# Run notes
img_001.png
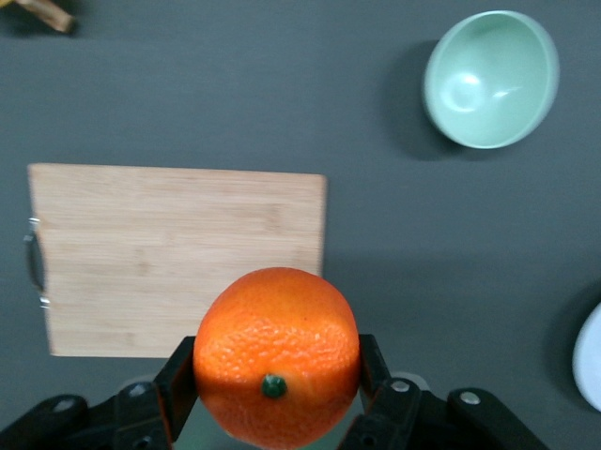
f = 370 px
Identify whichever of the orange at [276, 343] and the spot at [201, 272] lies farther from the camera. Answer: The spot at [201, 272]
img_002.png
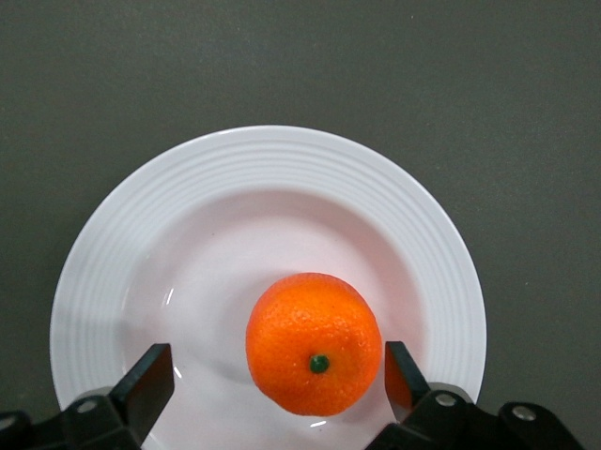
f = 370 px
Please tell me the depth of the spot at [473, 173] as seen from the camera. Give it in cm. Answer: Approximately 21.8 centimetres
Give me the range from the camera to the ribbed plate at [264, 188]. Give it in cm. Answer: Approximately 18.8 centimetres
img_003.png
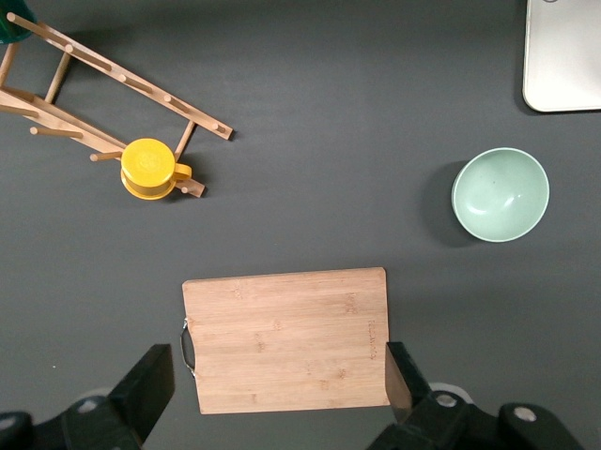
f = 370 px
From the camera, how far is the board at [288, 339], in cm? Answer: Approximately 60.4 centimetres
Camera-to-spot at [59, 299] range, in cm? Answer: Approximately 62.3 centimetres
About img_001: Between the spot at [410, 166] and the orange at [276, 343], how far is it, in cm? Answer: Approximately 36.8 centimetres
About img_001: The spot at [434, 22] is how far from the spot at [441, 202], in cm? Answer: Approximately 20.9 centimetres
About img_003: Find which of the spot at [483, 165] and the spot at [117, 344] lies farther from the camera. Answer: The spot at [117, 344]
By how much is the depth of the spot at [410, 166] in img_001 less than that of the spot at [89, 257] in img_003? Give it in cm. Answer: 16.8 centimetres
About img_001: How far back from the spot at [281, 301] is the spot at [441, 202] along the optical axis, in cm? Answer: Approximately 32.4 centimetres
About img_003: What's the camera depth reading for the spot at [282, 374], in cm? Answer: Approximately 61.5 centimetres
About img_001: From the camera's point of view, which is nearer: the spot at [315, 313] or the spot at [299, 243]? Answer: The spot at [315, 313]
